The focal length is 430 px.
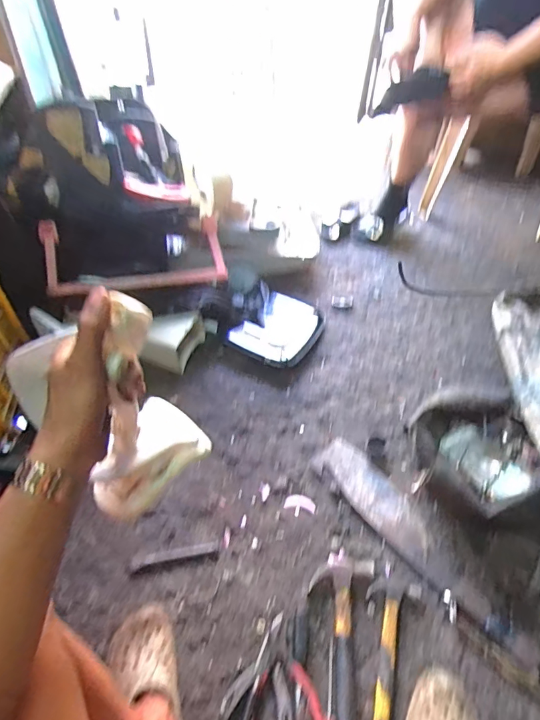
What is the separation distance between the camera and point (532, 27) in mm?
1016

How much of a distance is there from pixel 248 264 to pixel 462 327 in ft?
2.146

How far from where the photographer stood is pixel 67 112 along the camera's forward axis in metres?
1.100

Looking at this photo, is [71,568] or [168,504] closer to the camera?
[71,568]

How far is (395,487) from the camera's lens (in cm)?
94.6

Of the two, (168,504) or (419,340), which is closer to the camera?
(168,504)

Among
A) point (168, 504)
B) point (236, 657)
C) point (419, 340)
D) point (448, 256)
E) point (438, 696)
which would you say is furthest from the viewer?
point (448, 256)

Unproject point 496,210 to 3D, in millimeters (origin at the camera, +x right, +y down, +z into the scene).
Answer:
(854, -564, 1613)

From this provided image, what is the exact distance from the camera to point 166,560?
837 mm

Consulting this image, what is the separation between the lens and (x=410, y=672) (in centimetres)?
73.8

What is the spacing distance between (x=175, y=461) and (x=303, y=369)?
26.89 inches

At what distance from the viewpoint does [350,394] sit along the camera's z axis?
1110mm

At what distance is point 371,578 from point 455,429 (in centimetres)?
37.4

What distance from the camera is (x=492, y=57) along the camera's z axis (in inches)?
41.74

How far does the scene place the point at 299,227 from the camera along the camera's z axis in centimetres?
147.0

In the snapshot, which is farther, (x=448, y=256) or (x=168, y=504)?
(x=448, y=256)

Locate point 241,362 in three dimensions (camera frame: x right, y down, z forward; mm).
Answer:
(-76, 6, 1147)

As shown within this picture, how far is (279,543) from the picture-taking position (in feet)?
2.882

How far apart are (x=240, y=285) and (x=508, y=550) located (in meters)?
0.923

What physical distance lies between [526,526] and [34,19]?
6.771 ft

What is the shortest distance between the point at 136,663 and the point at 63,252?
3.088 feet

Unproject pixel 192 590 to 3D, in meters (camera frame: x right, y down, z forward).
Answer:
(-0.146, 0.437, 0.810)

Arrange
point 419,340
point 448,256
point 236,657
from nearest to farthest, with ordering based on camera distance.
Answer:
point 236,657, point 419,340, point 448,256
